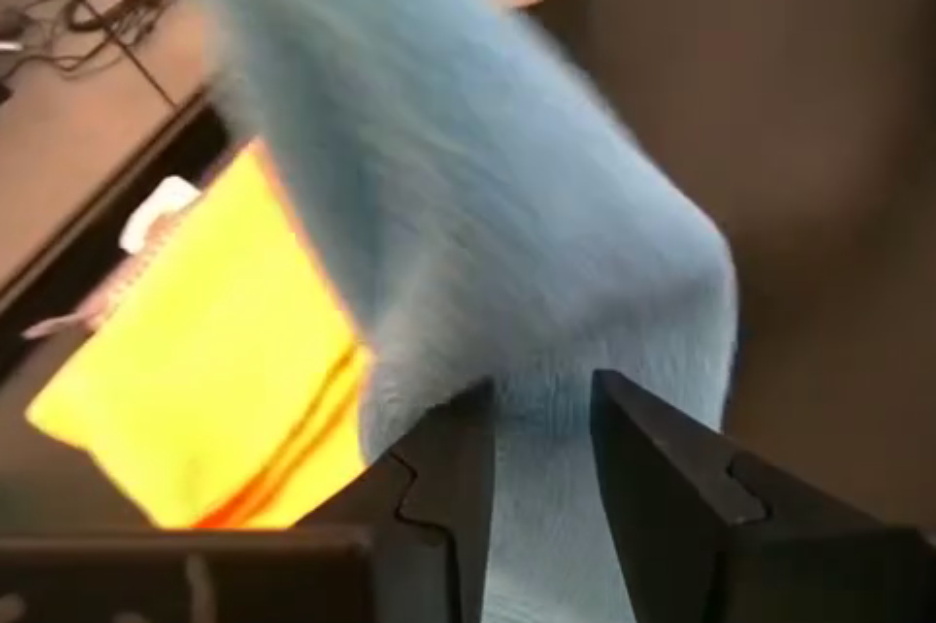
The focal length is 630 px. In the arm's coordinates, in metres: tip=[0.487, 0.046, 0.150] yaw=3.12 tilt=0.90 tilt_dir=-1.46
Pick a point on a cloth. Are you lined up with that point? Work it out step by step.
Cloth: at (527, 264)
Going straight down, the gripper lands at: (546, 408)
Error right in the image ≈ 0.000 m
Error up in the image ≈ 0.017 m
Image right, in the arm's axes = (cos(yaw), sin(yaw)) = (cos(3.12), sin(3.12)) = (-1.000, 0.022)
Image up, in the arm's axes = (-sin(yaw), cos(yaw)) = (-0.022, -1.000)
Move = error right × image right + error up × image up = 0.000 × (-1.000, 0.022) + 0.017 × (-0.022, -1.000) = (0.000, -0.017) m
Goal = tip + move = (0.487, 0.046) + (0.000, -0.017) = (0.487, 0.029) m
Distance to move = √(0.000² + (-0.017)²) = 0.017 m
Lined up (within 0.02 m)? 0.017 < 0.02, so yes
